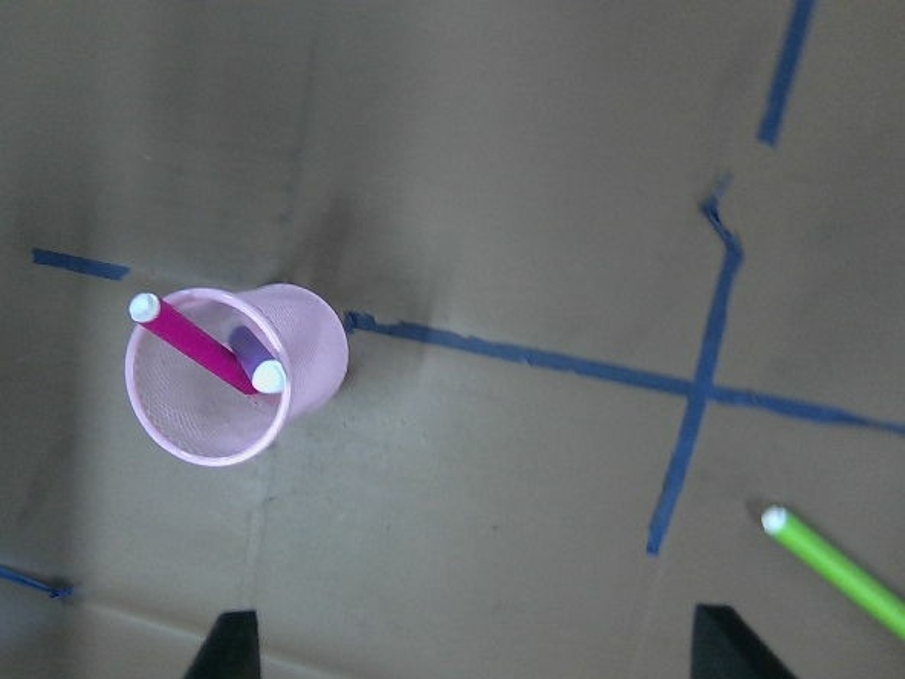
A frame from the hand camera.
Your fingertips get to the pink pen if you move the hand 0.134 m to the left, 0.066 m up and 0.178 m forward.
